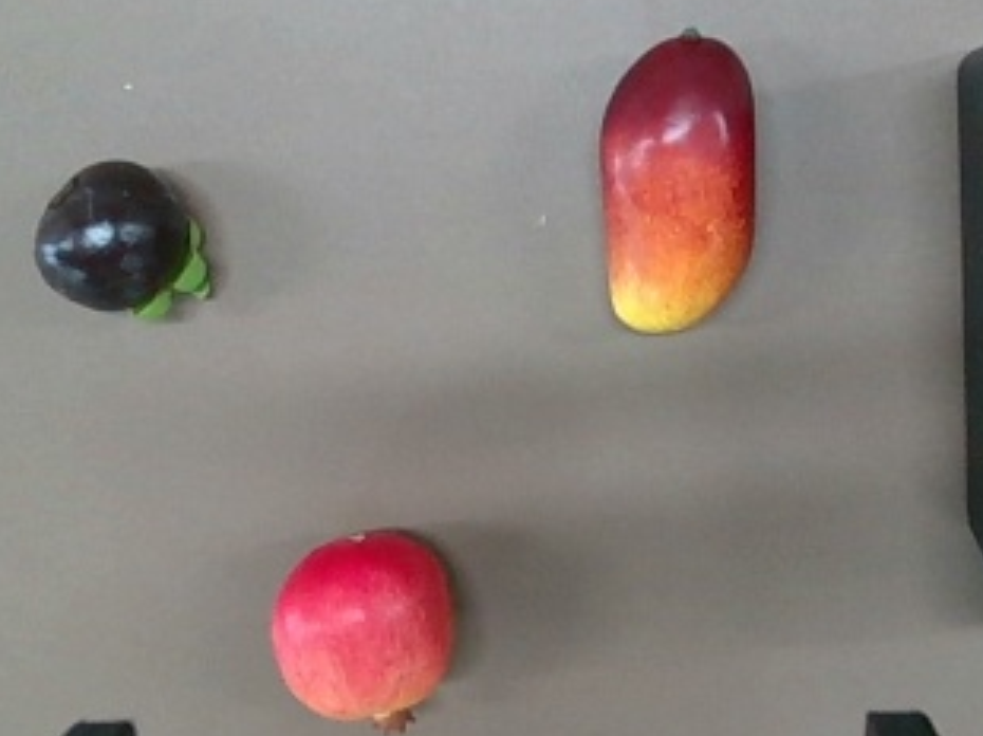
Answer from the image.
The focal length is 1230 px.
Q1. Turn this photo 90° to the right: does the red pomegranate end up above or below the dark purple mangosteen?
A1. Below

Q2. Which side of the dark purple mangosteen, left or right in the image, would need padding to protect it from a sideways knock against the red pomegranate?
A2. Right

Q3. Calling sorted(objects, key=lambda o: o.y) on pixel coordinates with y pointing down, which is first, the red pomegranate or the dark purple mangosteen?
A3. The dark purple mangosteen

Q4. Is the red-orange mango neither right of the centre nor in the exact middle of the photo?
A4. No

